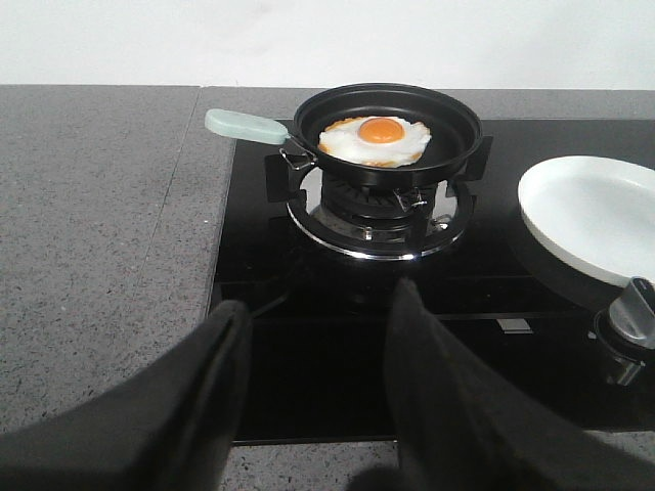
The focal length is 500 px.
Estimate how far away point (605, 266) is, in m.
0.42
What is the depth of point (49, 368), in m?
0.34
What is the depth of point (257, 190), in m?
0.50
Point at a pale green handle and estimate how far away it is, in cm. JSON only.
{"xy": [226, 123], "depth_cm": 37.0}
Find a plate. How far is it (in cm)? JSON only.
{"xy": [587, 207], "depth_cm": 48.5}
